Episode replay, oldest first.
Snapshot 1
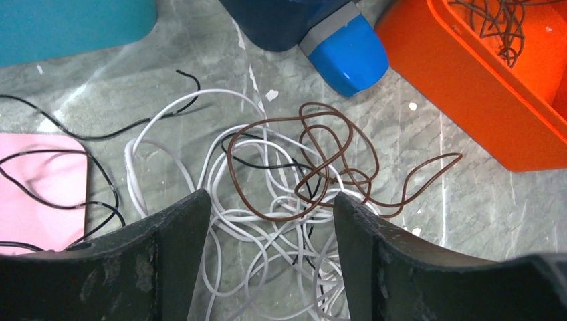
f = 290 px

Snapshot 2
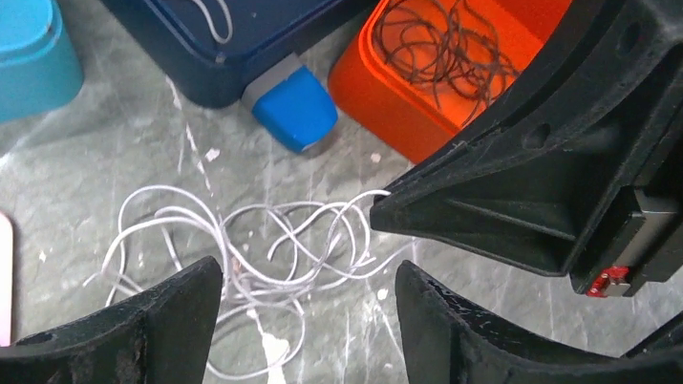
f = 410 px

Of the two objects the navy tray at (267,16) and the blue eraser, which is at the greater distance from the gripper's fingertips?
the navy tray

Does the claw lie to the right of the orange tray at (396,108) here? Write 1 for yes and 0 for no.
0

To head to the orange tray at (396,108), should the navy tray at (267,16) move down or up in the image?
down

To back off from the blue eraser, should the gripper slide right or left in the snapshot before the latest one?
left

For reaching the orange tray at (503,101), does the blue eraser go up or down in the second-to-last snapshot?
down

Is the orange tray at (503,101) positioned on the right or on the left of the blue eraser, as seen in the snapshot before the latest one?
right

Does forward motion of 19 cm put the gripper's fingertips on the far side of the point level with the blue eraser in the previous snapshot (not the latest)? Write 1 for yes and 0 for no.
1

